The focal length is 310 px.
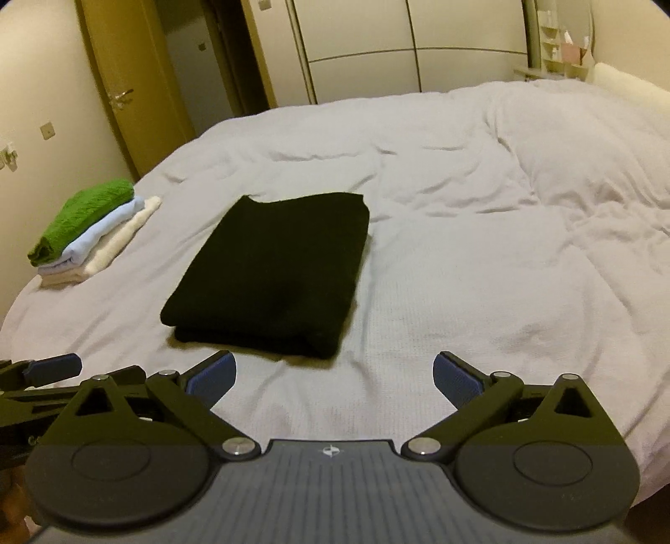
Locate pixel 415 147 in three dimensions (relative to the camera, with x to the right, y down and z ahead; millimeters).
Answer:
(198, -321, 668)

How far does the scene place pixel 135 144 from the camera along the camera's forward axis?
1.60 metres

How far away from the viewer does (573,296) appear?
26.3 centimetres

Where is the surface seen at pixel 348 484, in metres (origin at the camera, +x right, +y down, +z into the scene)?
(0.003, 0.036, 0.047)

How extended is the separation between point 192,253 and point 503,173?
586 millimetres

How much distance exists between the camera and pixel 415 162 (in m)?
0.61

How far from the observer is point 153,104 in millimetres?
1676

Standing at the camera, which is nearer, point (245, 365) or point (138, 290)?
point (245, 365)

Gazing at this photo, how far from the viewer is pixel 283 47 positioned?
1686 mm

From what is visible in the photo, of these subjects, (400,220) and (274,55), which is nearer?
(400,220)

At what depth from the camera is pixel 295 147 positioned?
30.32 inches

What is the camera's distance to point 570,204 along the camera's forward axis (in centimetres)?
40.3

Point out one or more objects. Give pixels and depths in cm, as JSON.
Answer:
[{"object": "black garment", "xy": [272, 272], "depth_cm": 34.0}]

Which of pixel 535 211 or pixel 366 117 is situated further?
pixel 366 117

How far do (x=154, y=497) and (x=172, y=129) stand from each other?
8.378ft

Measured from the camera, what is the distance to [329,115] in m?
1.00

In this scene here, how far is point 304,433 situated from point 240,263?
213 millimetres

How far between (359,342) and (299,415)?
0.302 feet
